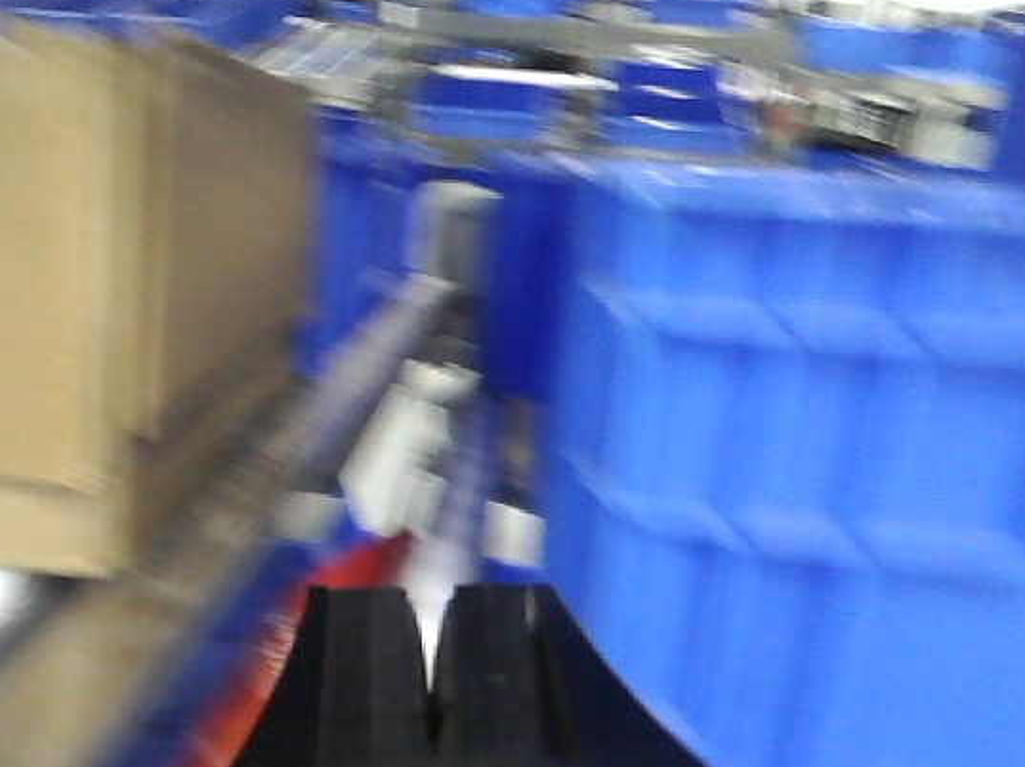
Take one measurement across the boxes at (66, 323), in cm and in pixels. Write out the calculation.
Actual size ≈ 19.0 cm
Endpoints: (66, 33), (66, 573)
Apparent size = 573 - 33 = 540 px
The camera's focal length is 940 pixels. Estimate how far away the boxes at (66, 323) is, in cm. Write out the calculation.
Distance = focal length × actual size / apparent size = 940 × 19.0 / 540 = 33.1 cm
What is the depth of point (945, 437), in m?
0.22
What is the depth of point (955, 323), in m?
0.21
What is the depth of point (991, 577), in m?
0.23
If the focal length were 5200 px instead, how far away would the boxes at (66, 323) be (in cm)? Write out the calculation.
Distance = focal length × actual size / apparent size = 5200 × 19.0 / 540 = 183.0 cm
